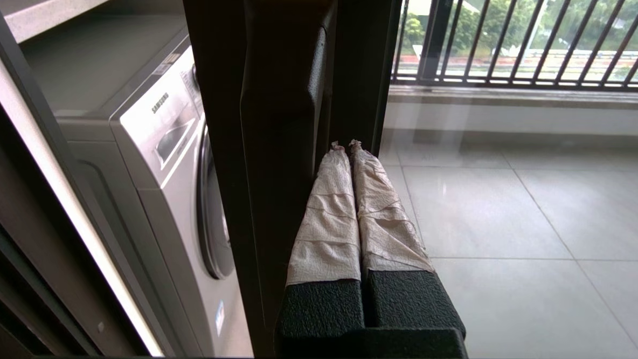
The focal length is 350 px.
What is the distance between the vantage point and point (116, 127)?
0.500 metres

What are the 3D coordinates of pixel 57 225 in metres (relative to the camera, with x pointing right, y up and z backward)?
(-0.248, -0.043, -0.329)

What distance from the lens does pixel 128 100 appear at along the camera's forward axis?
545 mm

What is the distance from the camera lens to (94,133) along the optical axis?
504 millimetres

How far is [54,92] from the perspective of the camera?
55.9cm

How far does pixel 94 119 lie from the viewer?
499 mm

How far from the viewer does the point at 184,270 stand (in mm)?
715

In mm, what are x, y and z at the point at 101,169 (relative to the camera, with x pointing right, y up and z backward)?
(-336, 15, -536)

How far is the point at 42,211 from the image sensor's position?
12.39 inches

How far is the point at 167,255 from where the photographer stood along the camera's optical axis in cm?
68.0

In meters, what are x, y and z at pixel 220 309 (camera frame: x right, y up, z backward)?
(-0.268, -0.350, -0.947)

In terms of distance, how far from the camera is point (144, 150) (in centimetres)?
53.9
